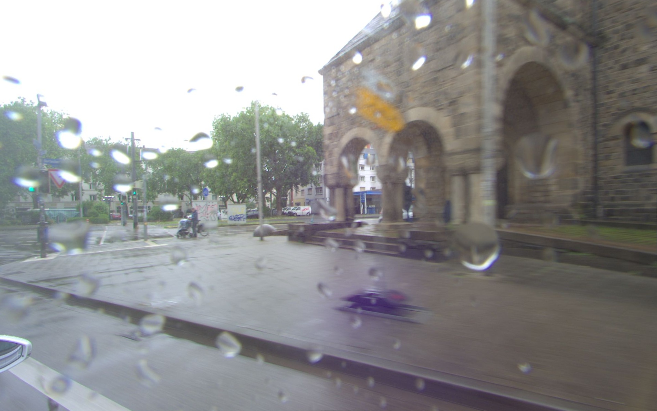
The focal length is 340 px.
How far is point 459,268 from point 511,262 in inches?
47.2

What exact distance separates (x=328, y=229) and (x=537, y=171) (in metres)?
7.85

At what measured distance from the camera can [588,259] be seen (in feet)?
20.7

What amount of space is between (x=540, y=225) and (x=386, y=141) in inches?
251

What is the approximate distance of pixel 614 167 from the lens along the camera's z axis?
11675 mm

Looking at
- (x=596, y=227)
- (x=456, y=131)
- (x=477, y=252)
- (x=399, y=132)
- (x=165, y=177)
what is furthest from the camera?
(x=165, y=177)

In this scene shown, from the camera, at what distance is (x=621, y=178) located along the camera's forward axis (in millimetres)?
11503

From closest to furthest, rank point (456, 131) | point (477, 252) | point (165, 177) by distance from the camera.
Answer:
point (477, 252) → point (456, 131) → point (165, 177)

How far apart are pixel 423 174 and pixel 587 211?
6.81m

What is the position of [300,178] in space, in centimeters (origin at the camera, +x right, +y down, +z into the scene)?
(-618, -685, 7207)

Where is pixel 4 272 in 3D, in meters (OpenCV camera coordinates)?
(-8.20, 1.48, 8.50)

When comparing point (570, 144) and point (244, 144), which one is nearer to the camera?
point (570, 144)

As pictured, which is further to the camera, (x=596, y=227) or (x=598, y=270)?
(x=596, y=227)

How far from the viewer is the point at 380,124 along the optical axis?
4322mm

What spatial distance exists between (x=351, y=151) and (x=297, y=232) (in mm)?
3702

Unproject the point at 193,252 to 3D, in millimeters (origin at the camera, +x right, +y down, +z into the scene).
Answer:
(-4389, 1262, 10898)

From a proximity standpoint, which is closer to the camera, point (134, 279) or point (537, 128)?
point (134, 279)

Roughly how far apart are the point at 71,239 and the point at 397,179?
1924 centimetres

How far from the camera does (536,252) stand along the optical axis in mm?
7170

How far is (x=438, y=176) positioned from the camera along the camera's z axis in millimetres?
15768

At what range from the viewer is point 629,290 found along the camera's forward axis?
16.1 feet

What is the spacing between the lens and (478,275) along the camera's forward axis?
6.12 m

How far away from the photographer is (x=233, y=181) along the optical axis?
195ft
